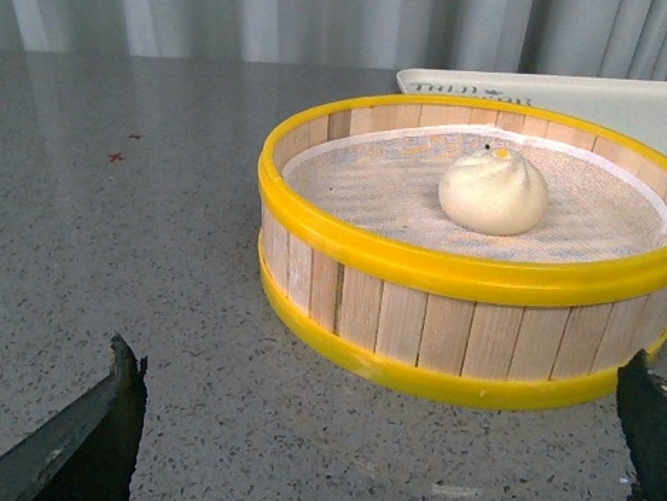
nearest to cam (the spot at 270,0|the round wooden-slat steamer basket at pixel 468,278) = The round wooden-slat steamer basket at pixel 468,278.
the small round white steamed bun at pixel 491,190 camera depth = 11.6 inches.
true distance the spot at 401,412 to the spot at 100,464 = 6.4 inches.
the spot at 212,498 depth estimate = 7.4 inches.
